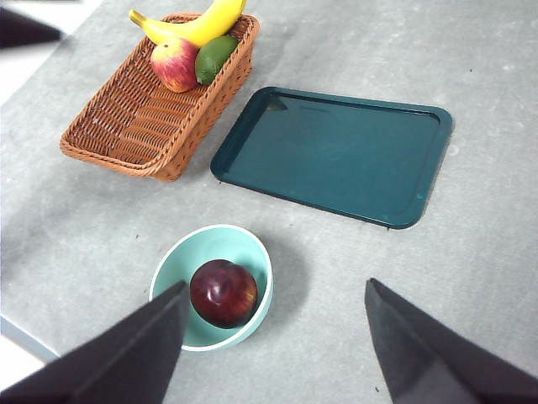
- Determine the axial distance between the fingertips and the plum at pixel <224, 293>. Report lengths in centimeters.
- 18.1 cm forward.
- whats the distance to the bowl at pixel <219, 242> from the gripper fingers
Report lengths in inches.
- 11.1 in.
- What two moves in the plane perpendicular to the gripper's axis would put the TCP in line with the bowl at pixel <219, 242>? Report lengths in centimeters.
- Move 5.9 cm left and 11.3 cm down.
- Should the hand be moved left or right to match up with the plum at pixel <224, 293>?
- Left, as far as I can tell.
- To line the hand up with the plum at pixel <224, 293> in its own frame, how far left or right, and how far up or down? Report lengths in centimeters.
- Go 4.6 cm left and 12.7 cm down.
